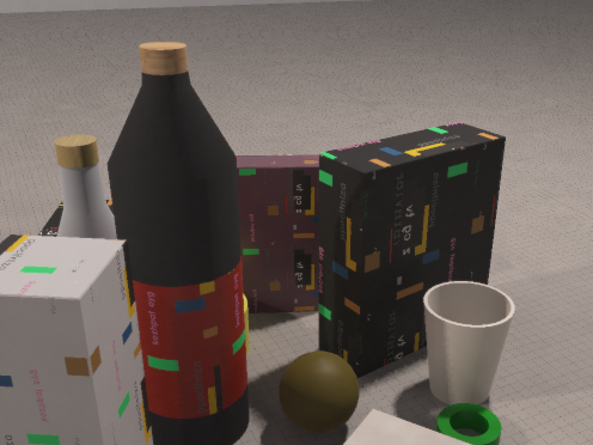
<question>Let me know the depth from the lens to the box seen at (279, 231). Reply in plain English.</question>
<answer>The depth of the box seen at (279, 231) is 0.722 m.</answer>
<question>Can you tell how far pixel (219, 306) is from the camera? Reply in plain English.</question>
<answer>The camera sees pixel (219, 306) at a depth of 0.518 m.</answer>
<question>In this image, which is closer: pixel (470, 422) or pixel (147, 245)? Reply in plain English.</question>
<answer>In the comparison between pixel (470, 422) and pixel (147, 245), the closer to the camera is pixel (147, 245).</answer>
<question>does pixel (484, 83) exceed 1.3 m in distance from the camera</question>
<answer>yes</answer>
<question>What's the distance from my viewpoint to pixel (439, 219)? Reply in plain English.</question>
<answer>Pixel (439, 219) is at a depth of 0.642 m.</answer>
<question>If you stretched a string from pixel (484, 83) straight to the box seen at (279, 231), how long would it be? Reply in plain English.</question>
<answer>Straight-line distance, pixel (484, 83) to the box seen at (279, 231): 1.208 m.</answer>
